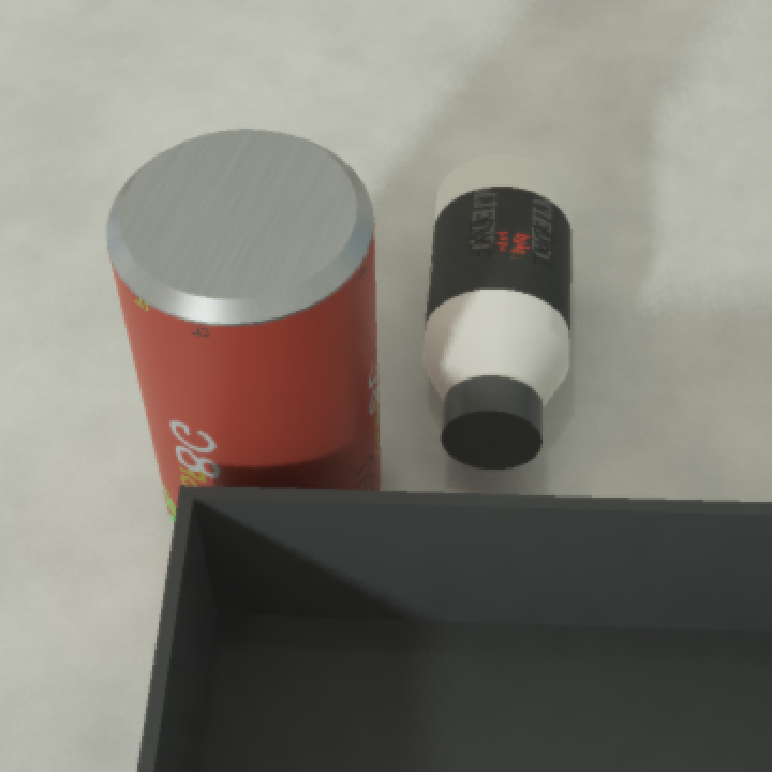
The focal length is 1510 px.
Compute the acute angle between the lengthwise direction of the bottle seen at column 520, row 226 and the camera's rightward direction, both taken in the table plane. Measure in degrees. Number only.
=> 85
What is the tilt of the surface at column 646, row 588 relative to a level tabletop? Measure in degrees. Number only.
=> 90
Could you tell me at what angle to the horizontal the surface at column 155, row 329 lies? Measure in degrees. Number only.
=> 90
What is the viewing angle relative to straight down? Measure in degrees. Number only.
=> 38
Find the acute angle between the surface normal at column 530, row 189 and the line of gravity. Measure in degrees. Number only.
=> 21
